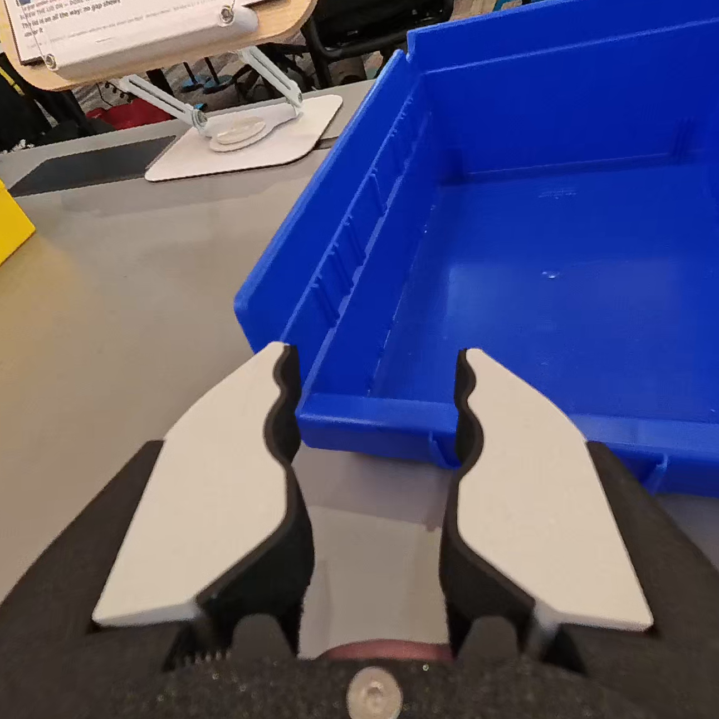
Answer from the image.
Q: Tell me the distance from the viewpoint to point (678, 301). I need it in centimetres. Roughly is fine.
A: 23 centimetres
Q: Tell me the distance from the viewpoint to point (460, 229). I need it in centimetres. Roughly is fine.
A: 33 centimetres
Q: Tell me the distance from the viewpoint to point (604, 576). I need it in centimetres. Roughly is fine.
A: 6 centimetres
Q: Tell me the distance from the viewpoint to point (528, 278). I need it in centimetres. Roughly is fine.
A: 28 centimetres
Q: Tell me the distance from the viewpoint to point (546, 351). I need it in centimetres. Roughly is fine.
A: 24 centimetres
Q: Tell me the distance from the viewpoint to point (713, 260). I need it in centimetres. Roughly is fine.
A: 25 centimetres
